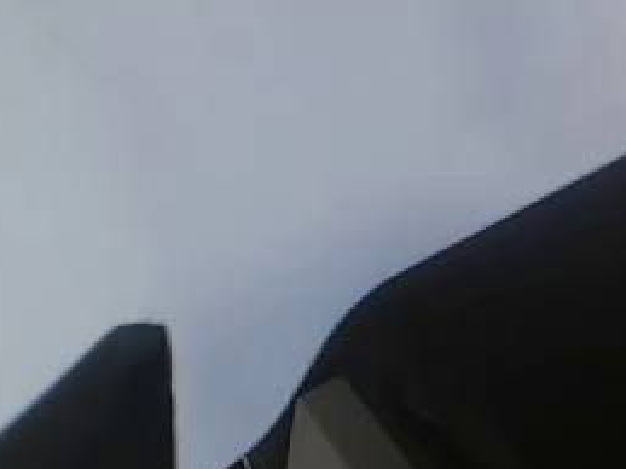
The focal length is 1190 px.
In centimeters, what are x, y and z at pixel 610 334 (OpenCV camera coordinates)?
(15.5, 5.3, 62.3)

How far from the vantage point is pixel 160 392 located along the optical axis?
0.117 meters

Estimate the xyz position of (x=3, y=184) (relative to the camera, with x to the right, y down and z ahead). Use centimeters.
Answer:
(-7.7, -1.3, 30.5)

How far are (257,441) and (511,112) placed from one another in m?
0.111

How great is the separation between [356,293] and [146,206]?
0.060 metres

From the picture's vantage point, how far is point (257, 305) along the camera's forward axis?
319 mm

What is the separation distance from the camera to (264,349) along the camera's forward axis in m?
0.321

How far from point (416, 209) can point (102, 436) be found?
0.751 ft

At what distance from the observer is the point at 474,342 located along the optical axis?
626mm

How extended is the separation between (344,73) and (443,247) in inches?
2.16

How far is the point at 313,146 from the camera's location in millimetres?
316

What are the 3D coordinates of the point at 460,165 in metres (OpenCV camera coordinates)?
(0.040, -0.019, 0.323)

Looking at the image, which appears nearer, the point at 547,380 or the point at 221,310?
the point at 221,310

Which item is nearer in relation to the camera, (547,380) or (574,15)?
(574,15)

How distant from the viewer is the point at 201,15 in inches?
12.09

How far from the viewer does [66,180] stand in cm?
30.7

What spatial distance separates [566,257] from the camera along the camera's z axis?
64.0 centimetres

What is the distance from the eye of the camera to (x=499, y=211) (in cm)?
32.7

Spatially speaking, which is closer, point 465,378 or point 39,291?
point 39,291

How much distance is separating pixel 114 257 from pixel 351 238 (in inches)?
2.42

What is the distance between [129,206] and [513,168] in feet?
0.340
